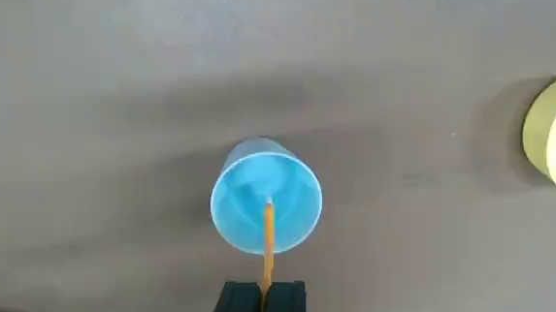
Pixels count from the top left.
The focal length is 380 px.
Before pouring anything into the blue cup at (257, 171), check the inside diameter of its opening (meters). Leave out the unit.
0.07
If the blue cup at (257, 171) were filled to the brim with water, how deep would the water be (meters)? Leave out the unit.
0.07
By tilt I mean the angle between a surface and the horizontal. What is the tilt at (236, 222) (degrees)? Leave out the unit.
84
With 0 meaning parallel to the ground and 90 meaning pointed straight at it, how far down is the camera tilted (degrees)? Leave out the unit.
72
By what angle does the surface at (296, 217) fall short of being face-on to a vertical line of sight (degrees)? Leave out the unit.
84
